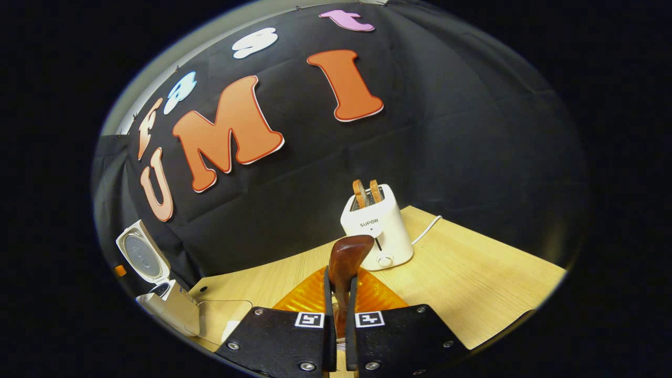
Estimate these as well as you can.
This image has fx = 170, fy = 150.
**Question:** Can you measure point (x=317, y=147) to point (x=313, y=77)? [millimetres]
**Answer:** 256 mm

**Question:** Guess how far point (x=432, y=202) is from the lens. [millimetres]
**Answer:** 533 mm

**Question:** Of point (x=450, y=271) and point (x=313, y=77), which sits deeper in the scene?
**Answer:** point (x=313, y=77)

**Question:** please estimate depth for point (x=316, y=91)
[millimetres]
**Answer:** 403 mm

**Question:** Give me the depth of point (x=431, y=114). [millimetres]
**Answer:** 427 mm

